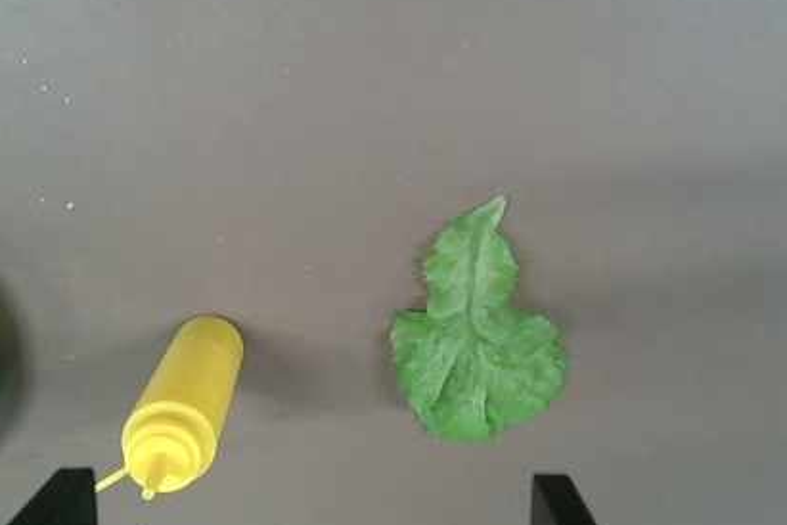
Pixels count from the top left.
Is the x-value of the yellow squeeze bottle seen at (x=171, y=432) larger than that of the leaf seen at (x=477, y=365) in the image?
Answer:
no
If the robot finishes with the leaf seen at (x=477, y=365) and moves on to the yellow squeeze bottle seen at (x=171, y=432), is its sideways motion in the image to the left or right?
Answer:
left
